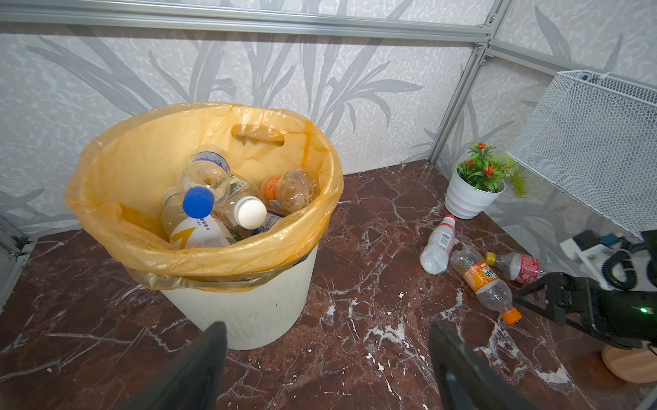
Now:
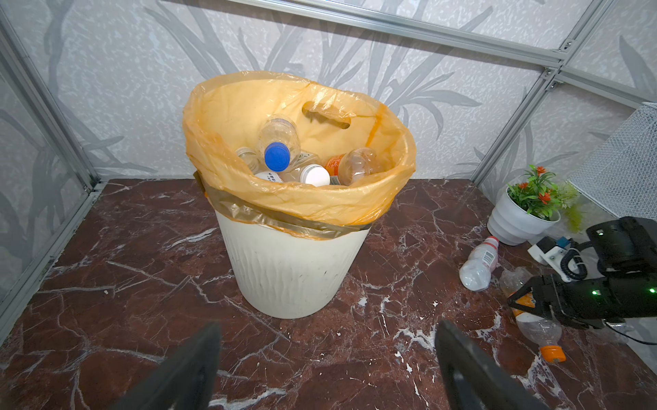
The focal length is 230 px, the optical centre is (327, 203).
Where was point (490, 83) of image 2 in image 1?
[427, 65]
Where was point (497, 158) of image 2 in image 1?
[447, 134]
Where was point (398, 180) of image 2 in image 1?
[323, 210]
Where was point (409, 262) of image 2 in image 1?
[373, 259]
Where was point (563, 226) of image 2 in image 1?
[510, 191]
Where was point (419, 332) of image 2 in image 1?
[388, 328]
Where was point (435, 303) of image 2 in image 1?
[401, 295]
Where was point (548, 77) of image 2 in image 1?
[480, 52]
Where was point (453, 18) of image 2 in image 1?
[378, 8]
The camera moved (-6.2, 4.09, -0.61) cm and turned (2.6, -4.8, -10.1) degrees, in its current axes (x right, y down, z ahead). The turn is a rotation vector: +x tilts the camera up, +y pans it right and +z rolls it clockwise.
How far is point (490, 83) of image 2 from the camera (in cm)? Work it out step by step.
Same point in image 1: (427, 65)
Lens distortion: small, but non-square pixels can throw off triangulation
Estimated depth ≈ 65.1 cm
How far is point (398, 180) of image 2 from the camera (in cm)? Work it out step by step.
Same point in image 1: (323, 210)
Lens distortion: small
Corrected for the turn = (323, 210) rotated by (-2.6, 4.8, 10.1) degrees = (340, 221)
Shift in x = 340 - 398 = -58 px
Pixels from centre = 340 - 327 = 13 px
Depth = (focal length · move right - pixels from centre · move ahead) / shift = (230 · (-6.2) - 13 · (-0.61)) / (-58) = (-1426 - (-7.93)) / (-58) = -1418.07 / (-58) = 24.4 cm
